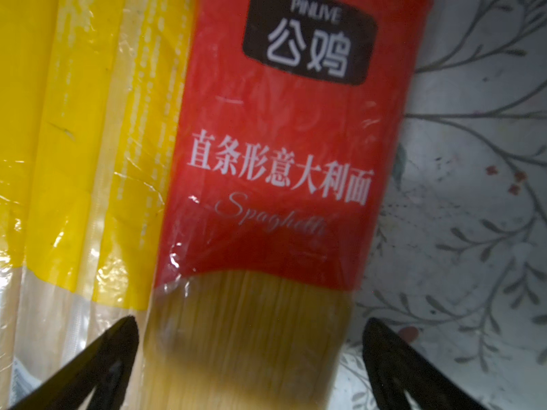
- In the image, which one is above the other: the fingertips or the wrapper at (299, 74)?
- the wrapper at (299, 74)
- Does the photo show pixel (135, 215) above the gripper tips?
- yes
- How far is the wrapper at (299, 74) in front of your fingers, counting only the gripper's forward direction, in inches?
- 0.7 in
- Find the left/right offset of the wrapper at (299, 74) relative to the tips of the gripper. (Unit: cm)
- right by 1.4 cm
